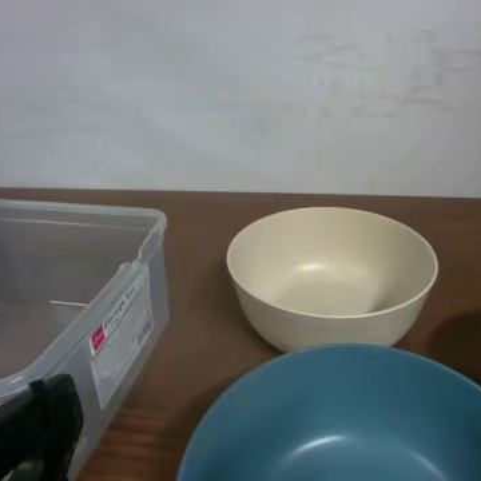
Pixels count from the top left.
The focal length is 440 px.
Before grasping the blue bowl seen at (350, 412), what lateral and vertical alignment move is needed? I need it in cm.
3.7 cm to the right, 13.4 cm down.
So how far away from us is the container seen at (30, 278) in this picture? I need it in cm.
38.9 cm.
Depth estimate for the label seen at (119, 338), please. I need it in cm.
28.0 cm.
